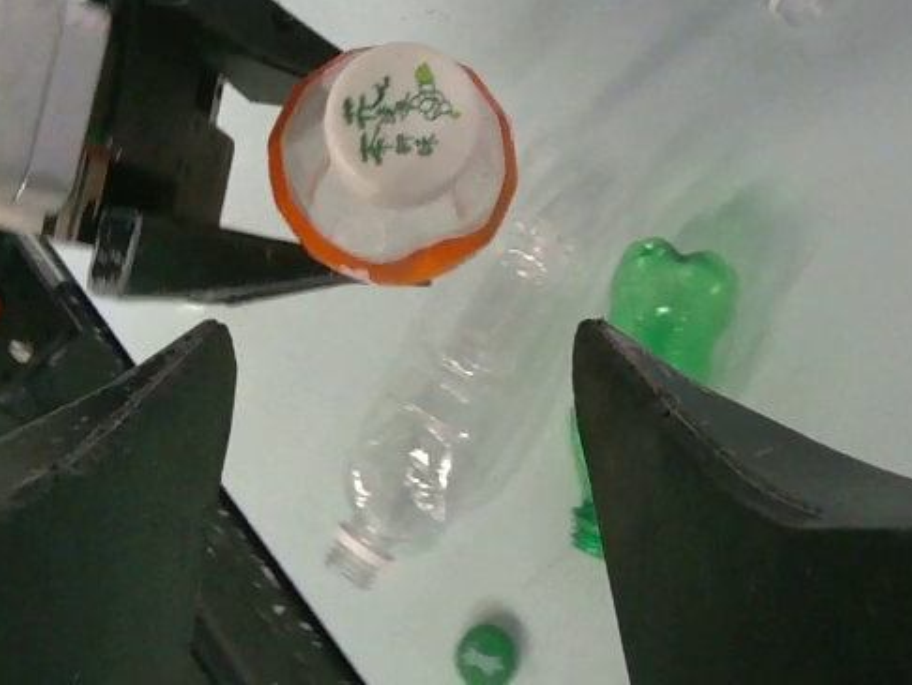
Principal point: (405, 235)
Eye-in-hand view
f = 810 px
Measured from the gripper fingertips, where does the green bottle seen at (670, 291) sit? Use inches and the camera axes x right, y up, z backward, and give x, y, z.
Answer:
(5.1, -0.4, -9.6)
